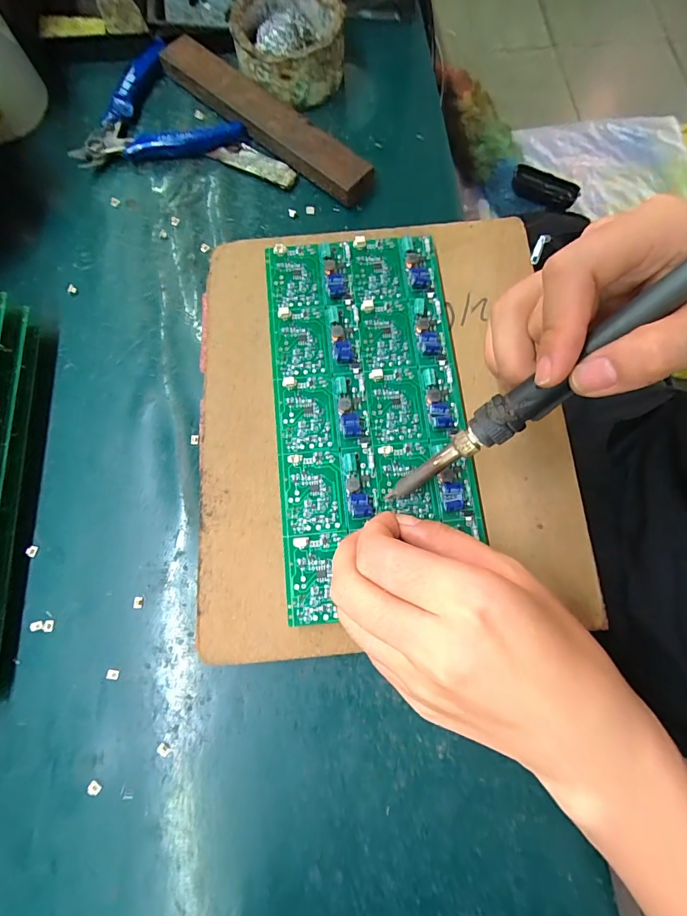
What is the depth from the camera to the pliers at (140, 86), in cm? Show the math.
Edge pixels: (68, 156), (162, 67)
Actual size parallel to the image plane ≈ 10.1 cm
Size in pixels = √((162 - 68)² + (156 - 67)²) = 129 px
Focal length ≈ 400 px
Distance = focal length × actual size / size in pixels = 400 × 10.1 / 129 = 31.3 cm
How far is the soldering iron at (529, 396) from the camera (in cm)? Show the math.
Edge pixels: (388, 499), (686, 287)
Actual size parallel to the image plane ≈ 15.2 cm
Size in pixels = √((686 - 388)² + (499 - 287)²) = 366 px
Distance = focal length × actual size / size in pixels = 400 × 15.2 / 366 = 16.6 cm
